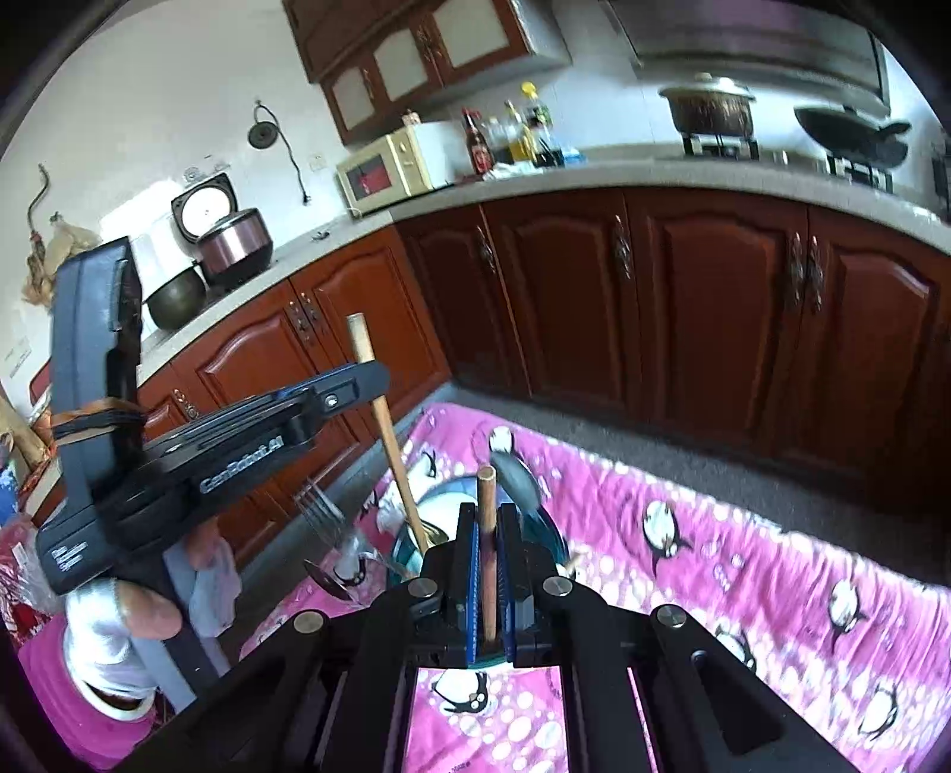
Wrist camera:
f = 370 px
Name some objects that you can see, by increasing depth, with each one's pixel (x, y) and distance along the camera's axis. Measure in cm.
1. metal cooking pot: [239, 247], 82.3 cm
2. microwave oven: [412, 160], 109.0 cm

